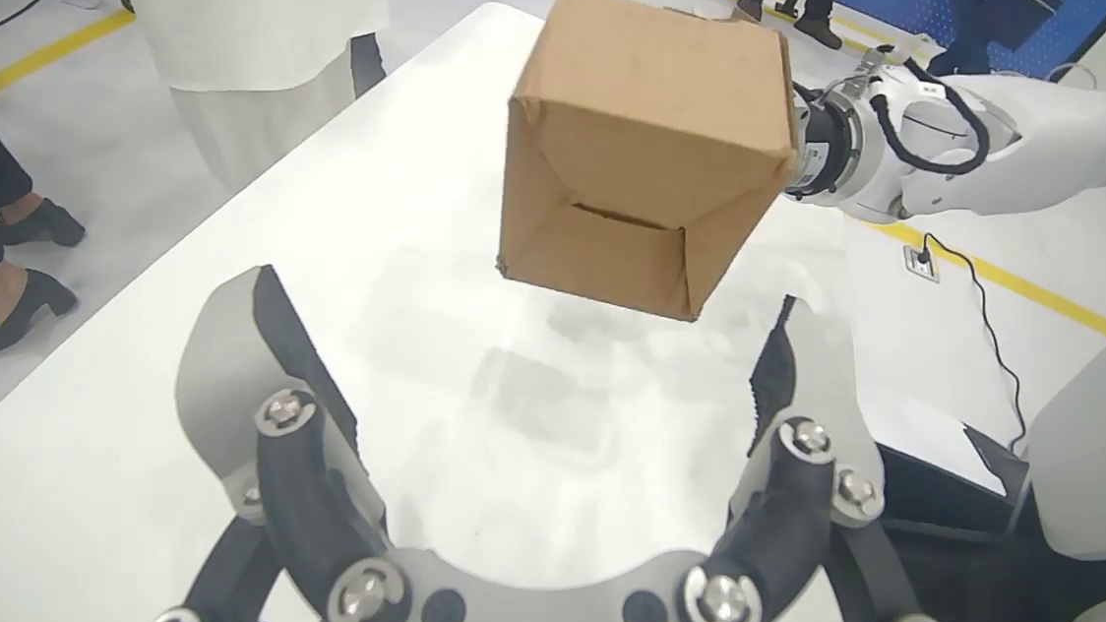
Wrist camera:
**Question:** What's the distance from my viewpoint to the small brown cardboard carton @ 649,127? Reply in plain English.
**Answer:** In camera coordinates, the small brown cardboard carton @ 649,127 has a depth of 12.0 centimeters.

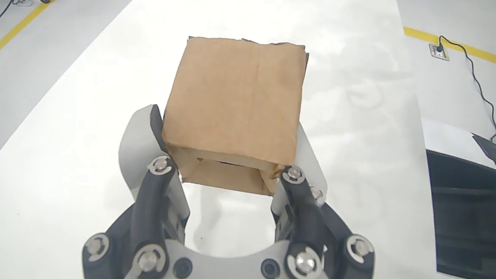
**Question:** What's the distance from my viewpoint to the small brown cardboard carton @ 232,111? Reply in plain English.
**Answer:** In camera coordinates, the small brown cardboard carton @ 232,111 has a depth of 10.9 centimeters.

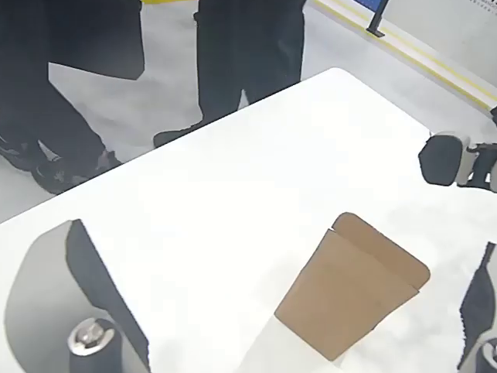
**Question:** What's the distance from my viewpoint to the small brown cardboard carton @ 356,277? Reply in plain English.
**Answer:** In camera coordinates, the small brown cardboard carton @ 356,277 has a depth of 29.9 centimeters.

